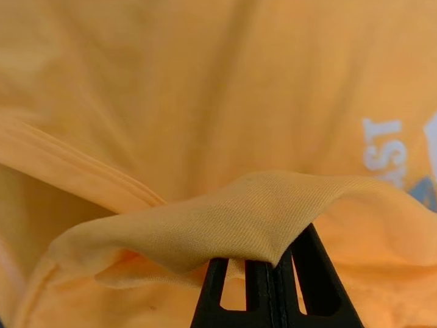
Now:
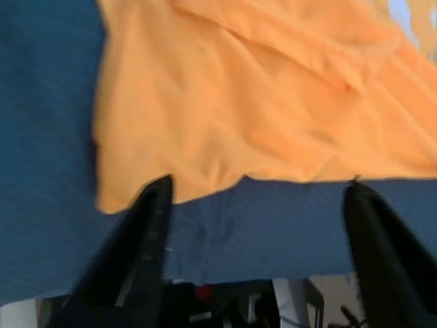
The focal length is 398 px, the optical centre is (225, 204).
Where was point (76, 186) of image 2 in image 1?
out of view
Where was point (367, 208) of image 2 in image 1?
on the gripper
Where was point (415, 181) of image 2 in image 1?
out of view
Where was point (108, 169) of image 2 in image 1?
out of view
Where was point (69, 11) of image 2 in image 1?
out of view
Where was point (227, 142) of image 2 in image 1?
out of view
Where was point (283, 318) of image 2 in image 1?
out of view
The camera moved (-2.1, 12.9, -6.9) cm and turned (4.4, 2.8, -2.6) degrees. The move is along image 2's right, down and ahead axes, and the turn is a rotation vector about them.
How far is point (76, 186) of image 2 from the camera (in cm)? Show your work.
In image 1: out of view, so can't triangulate
Depth ≈ 21.7 cm
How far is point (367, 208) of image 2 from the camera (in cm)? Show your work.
In image 1: it moves with the camera, so can't triangulate
Depth ≈ 11.3 cm
